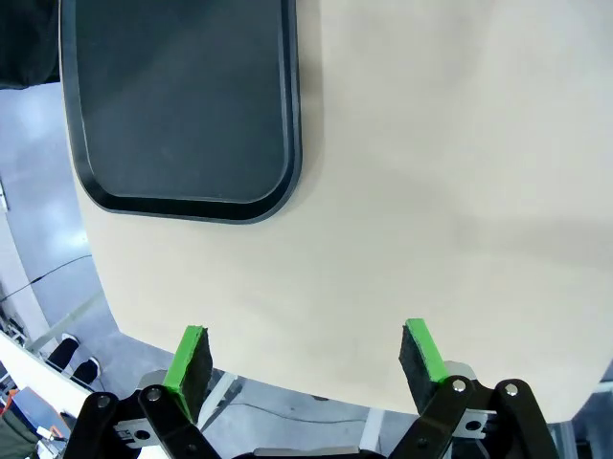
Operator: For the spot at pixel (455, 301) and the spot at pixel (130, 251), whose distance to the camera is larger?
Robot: spot at pixel (130, 251)
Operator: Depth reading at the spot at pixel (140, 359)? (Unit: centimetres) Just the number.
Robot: 207.6
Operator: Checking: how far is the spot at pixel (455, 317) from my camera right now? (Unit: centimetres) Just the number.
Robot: 26.0
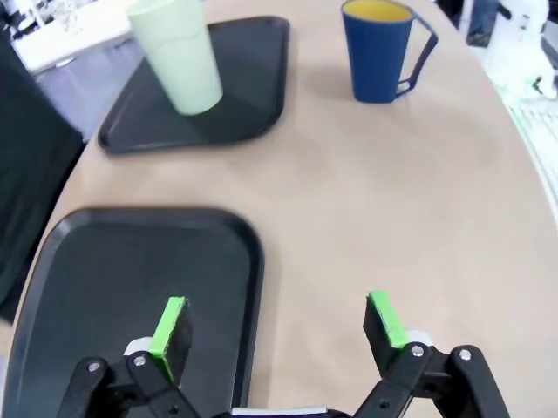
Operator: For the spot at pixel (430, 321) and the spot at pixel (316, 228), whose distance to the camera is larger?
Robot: spot at pixel (316, 228)
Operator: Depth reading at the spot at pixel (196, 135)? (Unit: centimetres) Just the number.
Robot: 36.3
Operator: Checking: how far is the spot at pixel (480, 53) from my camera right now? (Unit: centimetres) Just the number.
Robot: 57.6
